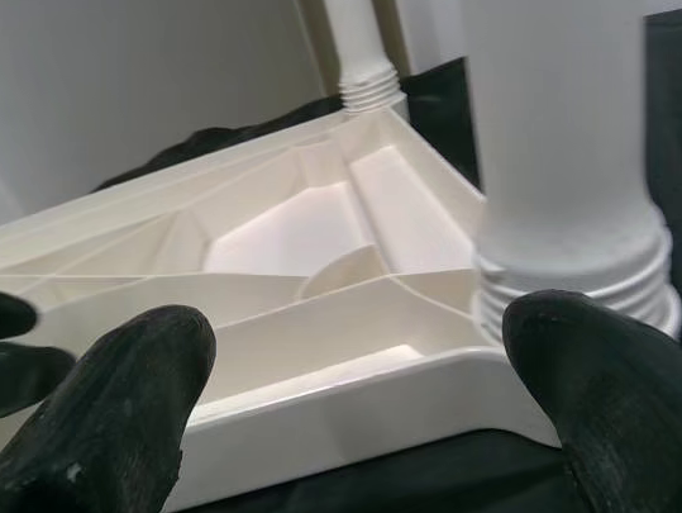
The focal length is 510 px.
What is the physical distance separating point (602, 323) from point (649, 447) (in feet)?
0.059

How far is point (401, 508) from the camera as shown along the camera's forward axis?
6.75 inches

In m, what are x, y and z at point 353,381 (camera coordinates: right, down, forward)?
(0.004, 0.041, 0.168)

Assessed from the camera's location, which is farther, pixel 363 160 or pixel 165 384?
pixel 363 160

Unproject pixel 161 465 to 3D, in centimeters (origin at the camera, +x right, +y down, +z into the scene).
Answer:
(-2.7, 3.2, 7.6)

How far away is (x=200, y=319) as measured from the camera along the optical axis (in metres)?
0.099

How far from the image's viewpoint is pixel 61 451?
0.056 m

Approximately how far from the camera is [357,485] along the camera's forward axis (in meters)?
0.182

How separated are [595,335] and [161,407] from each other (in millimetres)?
65

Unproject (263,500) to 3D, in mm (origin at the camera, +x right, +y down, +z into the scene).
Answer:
(-29, 91, 187)

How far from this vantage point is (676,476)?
63mm

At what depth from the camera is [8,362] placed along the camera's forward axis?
153 mm

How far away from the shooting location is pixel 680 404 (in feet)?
0.204

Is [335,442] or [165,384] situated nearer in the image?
[165,384]

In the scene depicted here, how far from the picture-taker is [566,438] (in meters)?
0.083

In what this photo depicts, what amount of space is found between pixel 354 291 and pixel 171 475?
12.0cm

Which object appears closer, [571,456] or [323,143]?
[571,456]

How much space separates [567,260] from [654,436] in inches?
3.43

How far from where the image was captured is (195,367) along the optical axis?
0.092 meters

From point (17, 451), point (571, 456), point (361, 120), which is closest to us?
point (17, 451)

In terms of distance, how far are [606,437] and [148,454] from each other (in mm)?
64

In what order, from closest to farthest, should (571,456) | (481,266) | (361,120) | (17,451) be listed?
(17,451), (571,456), (481,266), (361,120)

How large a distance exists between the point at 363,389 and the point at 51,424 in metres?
0.121
